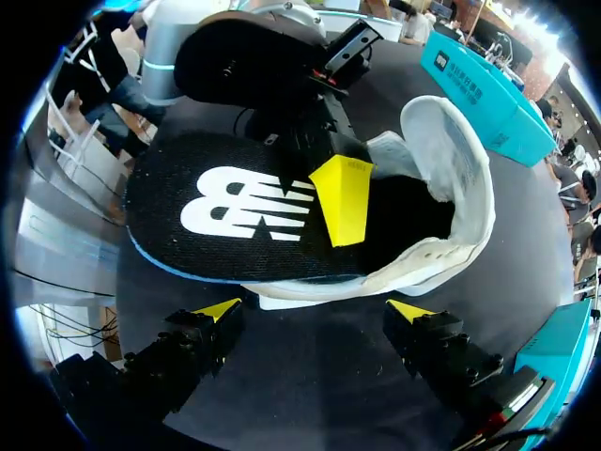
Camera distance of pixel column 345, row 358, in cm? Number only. 16.8
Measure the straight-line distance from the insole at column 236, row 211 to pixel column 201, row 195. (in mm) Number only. 14
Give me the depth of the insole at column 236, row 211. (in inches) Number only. 2.7
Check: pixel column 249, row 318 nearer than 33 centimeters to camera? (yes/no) Yes.
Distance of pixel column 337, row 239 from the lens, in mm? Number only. 86
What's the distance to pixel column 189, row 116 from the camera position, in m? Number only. 0.265
